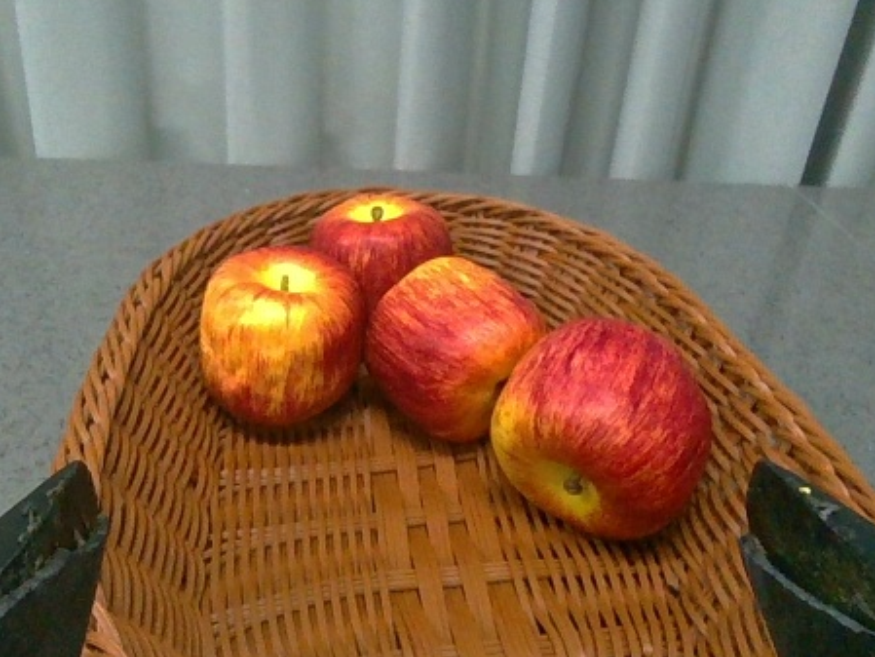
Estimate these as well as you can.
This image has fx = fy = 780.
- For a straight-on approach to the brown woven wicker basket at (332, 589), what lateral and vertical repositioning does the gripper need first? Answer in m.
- left 0.011 metres and down 0.138 metres
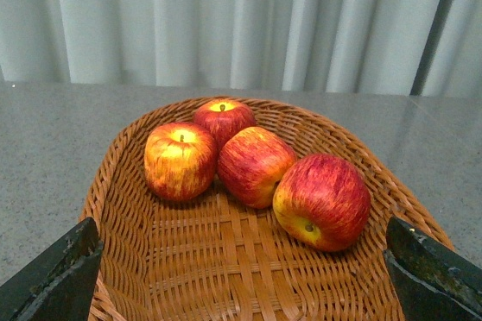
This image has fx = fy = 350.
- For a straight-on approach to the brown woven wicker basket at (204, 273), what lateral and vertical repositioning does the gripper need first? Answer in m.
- left 0.010 metres and down 0.138 metres
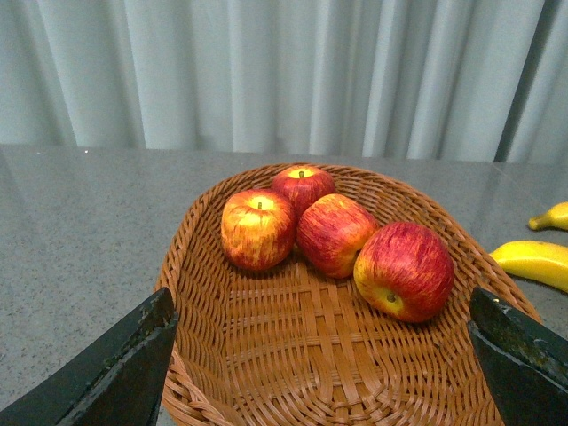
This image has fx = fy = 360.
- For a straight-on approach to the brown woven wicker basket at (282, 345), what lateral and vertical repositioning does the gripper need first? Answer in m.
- left 0.010 metres and down 0.137 metres
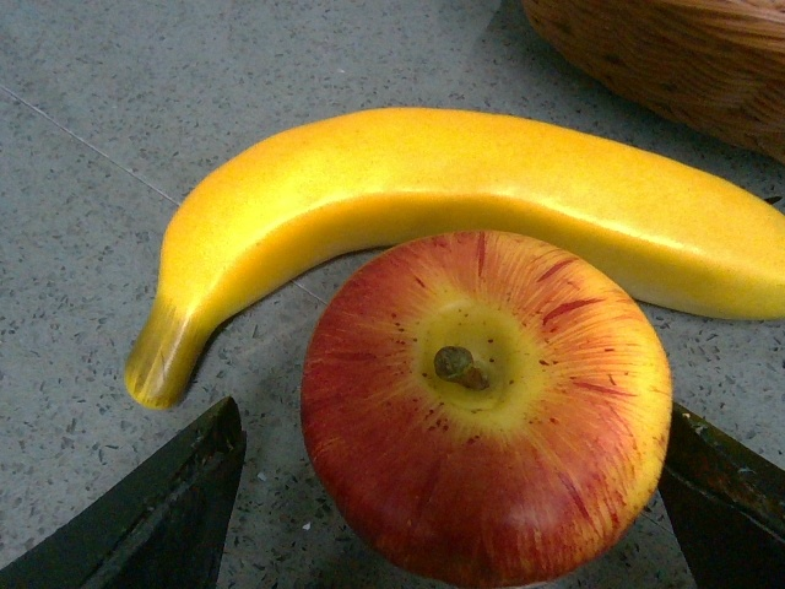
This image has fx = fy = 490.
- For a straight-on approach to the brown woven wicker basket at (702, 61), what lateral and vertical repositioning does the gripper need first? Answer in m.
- right 0.083 metres and up 0.059 metres
